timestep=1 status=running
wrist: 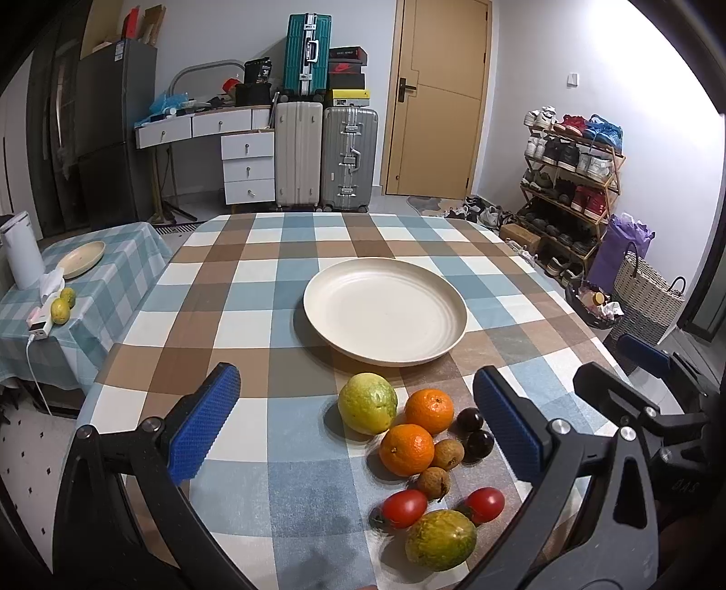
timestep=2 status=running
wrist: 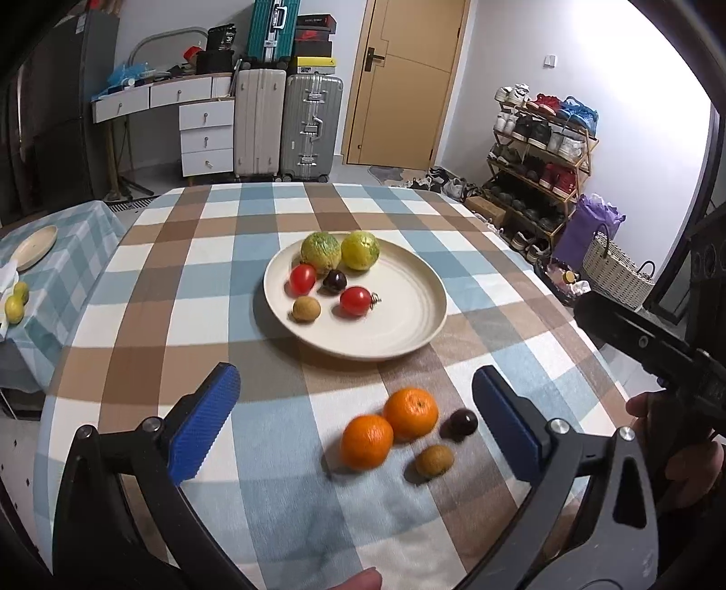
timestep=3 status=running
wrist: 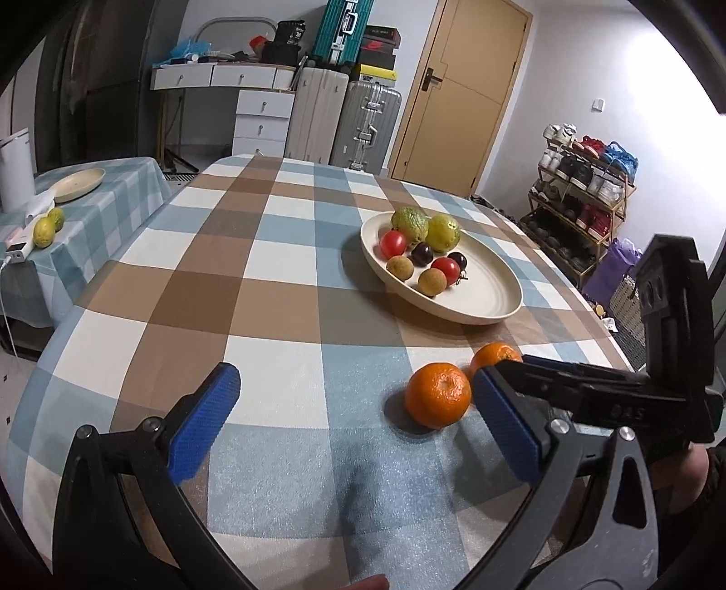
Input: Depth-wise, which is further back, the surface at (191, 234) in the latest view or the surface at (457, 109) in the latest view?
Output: The surface at (457, 109) in the latest view sits farther back.
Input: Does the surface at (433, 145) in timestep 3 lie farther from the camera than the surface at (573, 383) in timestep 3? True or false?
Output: true
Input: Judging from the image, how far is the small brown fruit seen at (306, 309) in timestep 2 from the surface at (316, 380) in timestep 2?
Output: I'd say 0.077 meters.
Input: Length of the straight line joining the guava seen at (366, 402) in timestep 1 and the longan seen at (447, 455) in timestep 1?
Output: The distance is about 0.085 meters.
